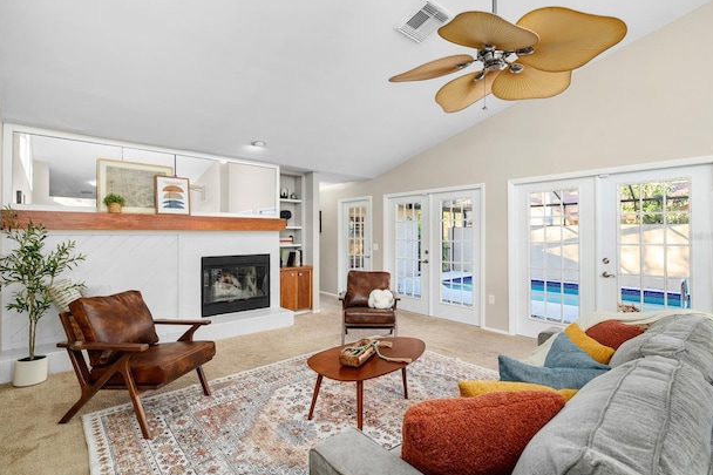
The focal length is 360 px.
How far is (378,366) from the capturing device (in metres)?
2.27

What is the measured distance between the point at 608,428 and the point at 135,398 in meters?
2.39

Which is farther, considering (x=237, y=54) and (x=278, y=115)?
(x=278, y=115)

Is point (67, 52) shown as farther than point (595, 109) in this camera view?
No

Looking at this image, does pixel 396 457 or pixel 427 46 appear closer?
pixel 396 457

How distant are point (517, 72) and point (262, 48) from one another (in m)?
1.95

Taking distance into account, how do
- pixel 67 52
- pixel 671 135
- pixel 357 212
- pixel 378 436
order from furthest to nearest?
pixel 357 212 > pixel 671 135 > pixel 67 52 > pixel 378 436

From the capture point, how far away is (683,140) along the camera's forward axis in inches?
124

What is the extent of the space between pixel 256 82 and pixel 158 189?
1754 mm

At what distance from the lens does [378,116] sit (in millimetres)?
4101

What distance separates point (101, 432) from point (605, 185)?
4.72 metres

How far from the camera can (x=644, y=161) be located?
11.1 feet

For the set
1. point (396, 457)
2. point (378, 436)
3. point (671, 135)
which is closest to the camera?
point (396, 457)

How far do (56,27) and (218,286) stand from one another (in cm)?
298

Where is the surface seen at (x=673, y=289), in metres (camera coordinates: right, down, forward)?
(2.92, 0.48, 3.30)

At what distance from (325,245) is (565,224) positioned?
4.44 meters

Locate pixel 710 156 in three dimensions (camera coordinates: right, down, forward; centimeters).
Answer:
(299, -68, 303)

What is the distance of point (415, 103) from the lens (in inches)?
156

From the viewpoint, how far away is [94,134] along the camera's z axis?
11.8 feet

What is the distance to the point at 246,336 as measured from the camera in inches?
167

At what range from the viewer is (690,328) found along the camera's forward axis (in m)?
1.50

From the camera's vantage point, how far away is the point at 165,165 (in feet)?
13.5

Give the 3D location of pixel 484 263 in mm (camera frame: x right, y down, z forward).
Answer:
(1660, 335, 4611)
